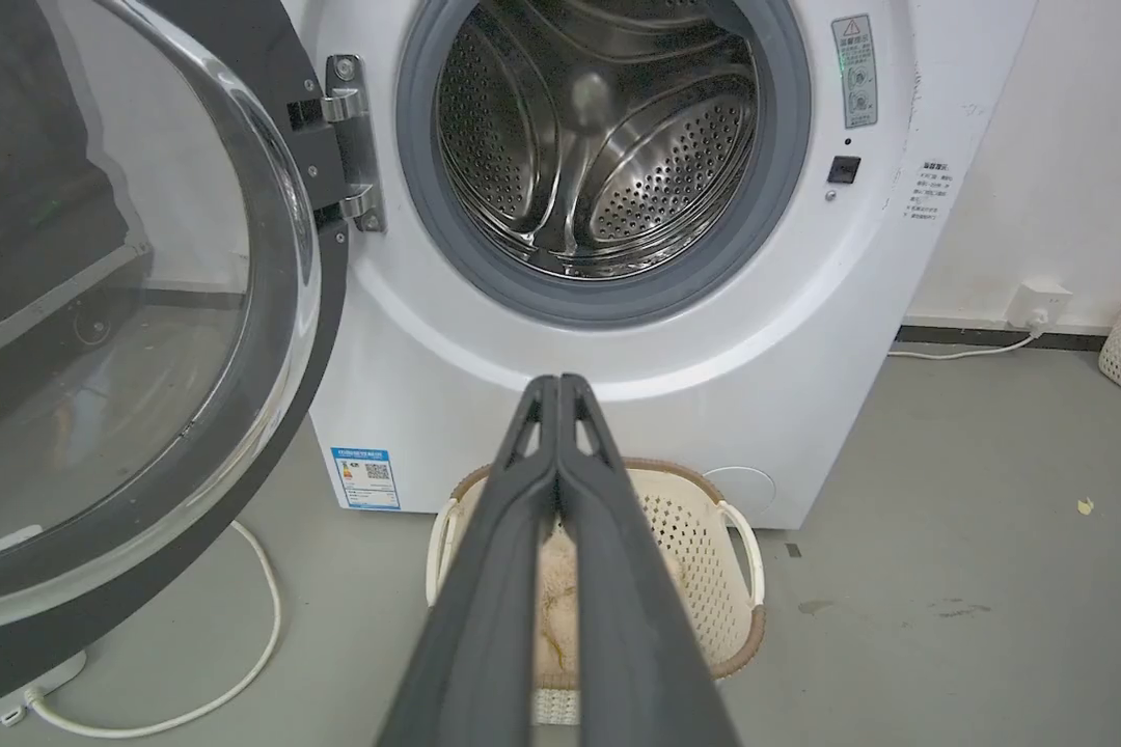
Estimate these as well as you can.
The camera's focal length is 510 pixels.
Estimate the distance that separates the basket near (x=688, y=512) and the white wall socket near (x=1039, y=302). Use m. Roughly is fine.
~1.00 m
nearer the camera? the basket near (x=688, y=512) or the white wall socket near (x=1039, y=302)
The basket
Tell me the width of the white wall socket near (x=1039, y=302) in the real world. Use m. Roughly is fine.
~0.11 m
